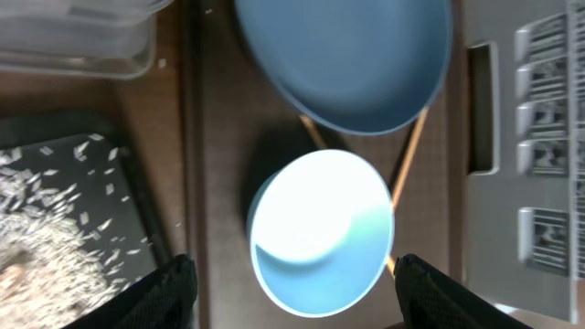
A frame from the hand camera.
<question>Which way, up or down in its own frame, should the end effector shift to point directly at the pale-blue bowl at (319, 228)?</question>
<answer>down</answer>
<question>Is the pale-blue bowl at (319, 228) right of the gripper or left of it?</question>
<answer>right</answer>
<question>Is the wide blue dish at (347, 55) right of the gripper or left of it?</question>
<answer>right</answer>
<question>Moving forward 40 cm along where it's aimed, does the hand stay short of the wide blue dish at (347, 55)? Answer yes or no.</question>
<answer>no</answer>
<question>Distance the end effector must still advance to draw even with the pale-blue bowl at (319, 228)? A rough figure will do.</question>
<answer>approx. 14 cm</answer>
